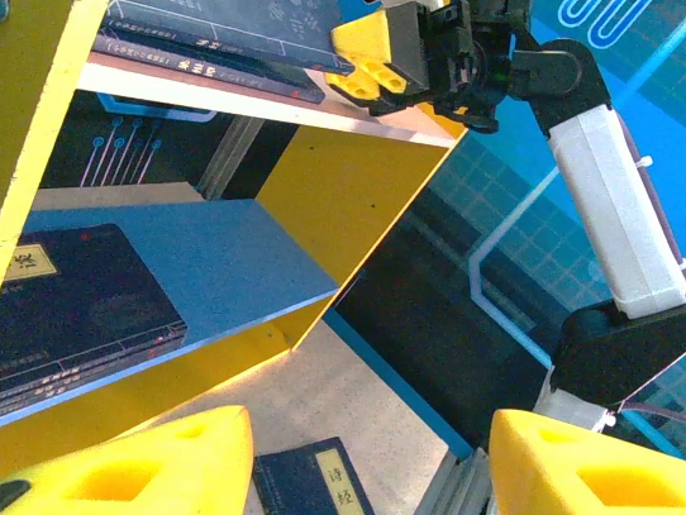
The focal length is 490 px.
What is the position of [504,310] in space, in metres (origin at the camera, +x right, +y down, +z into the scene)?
(0.271, 0.089, 0.817)

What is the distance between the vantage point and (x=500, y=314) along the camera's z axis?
82.0cm

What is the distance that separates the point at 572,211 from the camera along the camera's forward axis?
742mm

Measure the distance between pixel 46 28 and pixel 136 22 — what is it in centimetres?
3.6

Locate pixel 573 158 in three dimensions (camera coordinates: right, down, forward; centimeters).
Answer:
(19.2, -8.2, 39.9)

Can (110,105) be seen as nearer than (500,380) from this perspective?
Yes

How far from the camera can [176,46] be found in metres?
0.24

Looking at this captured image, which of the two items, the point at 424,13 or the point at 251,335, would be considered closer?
the point at 424,13

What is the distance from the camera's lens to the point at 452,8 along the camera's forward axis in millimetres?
344

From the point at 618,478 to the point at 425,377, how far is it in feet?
2.85

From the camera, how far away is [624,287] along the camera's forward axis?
1.327 feet

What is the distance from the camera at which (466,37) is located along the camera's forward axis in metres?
0.35

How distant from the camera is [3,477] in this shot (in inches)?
16.87

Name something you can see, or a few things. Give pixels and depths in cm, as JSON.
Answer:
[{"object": "shelf", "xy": [262, 141], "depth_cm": 97.5}, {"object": "table book", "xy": [325, 501], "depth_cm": 58.9}]

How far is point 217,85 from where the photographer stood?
26.1 centimetres

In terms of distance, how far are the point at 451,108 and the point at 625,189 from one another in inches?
6.25

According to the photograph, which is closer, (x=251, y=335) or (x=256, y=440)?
(x=256, y=440)

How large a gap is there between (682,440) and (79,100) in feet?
3.32
